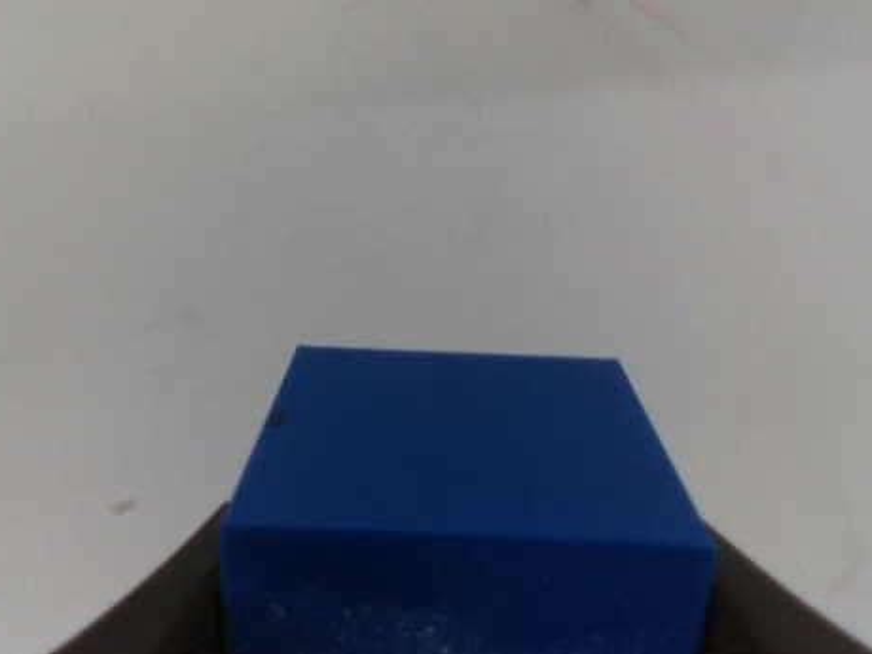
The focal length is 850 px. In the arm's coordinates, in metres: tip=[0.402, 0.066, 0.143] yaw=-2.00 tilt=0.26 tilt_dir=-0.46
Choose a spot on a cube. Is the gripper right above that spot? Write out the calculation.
Cube: at (463, 510)
Going straight down, the gripper lands at: (442, 576)
Gap right in the picture ≈ 0.002 m
Gap up in the picture ≈ 0.015 m
Picture right, in the arm's axes = (cos(yaw), sin(yaw)) = (cos(-2.00), sin(-2.00)) = (-0.416, -0.909)
Picture up, in the arm's axes = (-sin(yaw), cos(yaw)) = (0.909, -0.416)
Move = gap right · picture right + gap up · picture up = 0.002 · (-0.416, -0.909) + 0.015 · (0.909, -0.416) = (0.013, -0.008) m
Target = tip + move = (0.402, 0.066) + (0.013, -0.008) = (0.415, 0.058) m
Distance to move = √(0.013² + (-0.008)²) = 0.015 m
Lined up (within 0.02 m)? 0.015 < 0.02, so yes
